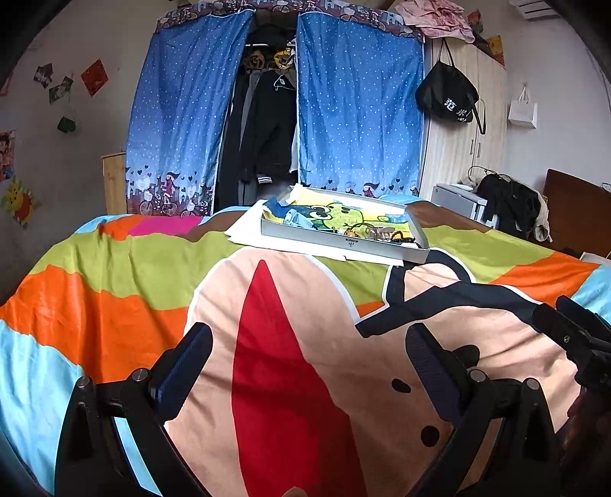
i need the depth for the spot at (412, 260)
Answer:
Somewhere near 0.441 meters.
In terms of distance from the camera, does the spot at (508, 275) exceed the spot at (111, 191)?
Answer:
No.
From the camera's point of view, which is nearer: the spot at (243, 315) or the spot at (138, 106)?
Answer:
Going with the spot at (243, 315).
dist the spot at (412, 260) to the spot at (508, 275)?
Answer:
Close to 0.277 meters.
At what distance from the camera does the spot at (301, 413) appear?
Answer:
Roughly 0.212 meters from the viewpoint.
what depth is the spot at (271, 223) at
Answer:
Looks like 0.454 meters.
